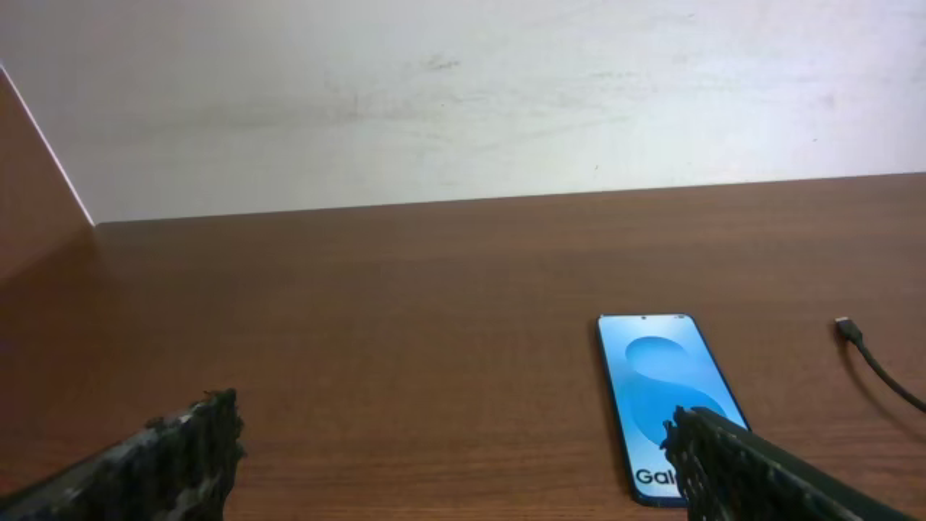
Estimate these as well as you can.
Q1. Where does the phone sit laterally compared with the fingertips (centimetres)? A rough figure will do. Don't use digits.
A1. right fourteen centimetres

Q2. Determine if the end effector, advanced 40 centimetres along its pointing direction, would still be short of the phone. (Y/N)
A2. N

